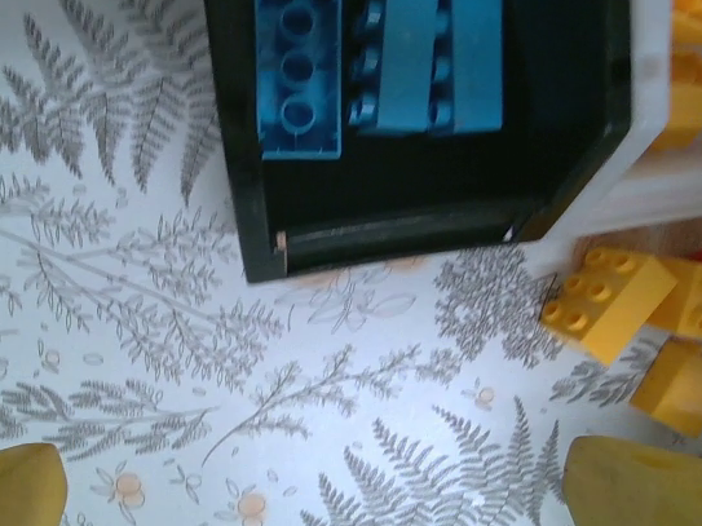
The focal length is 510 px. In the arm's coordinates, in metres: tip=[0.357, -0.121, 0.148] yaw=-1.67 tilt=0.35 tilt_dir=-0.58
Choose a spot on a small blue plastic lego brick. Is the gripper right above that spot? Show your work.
Small blue plastic lego brick: pixel (297, 5)
Spot straight below the gripper: (261, 315)
Gap right in the image ≈ 0.013 m
Gap up in the image ≈ 0.119 m
Image right, in the arm's axes = (cos(yaw), sin(yaw)) = (cos(-1.67), sin(-1.67)) = (-0.099, -0.995)
Image up, in the arm's axes = (-sin(yaw), cos(yaw)) = (0.995, -0.099)
Move = gap right × image right + gap up × image up = 0.013 × (-0.099, -0.995) + 0.119 × (0.995, -0.099) = (0.117, -0.025) m
Target = tip + move = (0.357, -0.121) + (0.117, -0.025) = (0.474, -0.146) m
Length of the move = √(0.117² + (-0.025)²) = 0.120 m
Lined up (within 0.02 m)? 0.120 ≥ 0.02, so no
